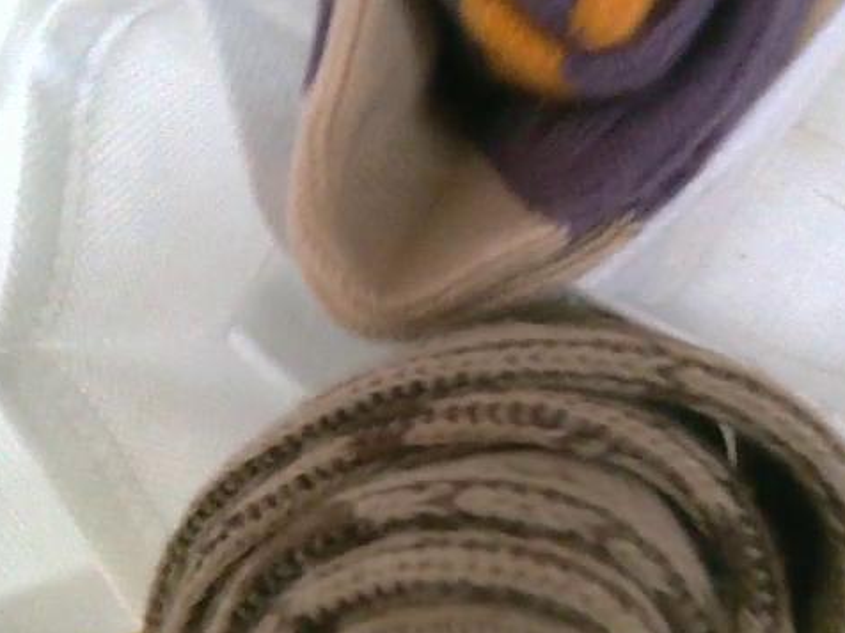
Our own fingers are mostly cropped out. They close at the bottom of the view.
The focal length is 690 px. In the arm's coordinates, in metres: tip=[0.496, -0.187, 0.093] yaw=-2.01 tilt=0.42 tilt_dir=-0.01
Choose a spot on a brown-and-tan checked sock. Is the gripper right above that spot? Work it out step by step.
Brown-and-tan checked sock: pixel (526, 527)
Where the gripper would land: (491, 620)
Error right in the picture ≈ 0.010 m
Error up in the picture ≈ 0.024 m
Picture right, in the arm's axes = (cos(yaw), sin(yaw)) = (cos(-2.01), sin(-2.01)) = (-0.425, -0.905)
Picture up, in the arm's axes = (-sin(yaw), cos(yaw)) = (0.905, -0.425)
Move = error right × picture right + error up × picture up = 0.010 × (-0.425, -0.905) + 0.024 × (0.905, -0.425) = (0.017, -0.019) m
Goal = tip + move = (0.496, -0.187) + (0.017, -0.019) = (0.513, -0.206) m
Distance to move = √(0.017² + (-0.019)²) = 0.025 m
Lined up (within 0.02 m)? 0.025 ≥ 0.02, so no
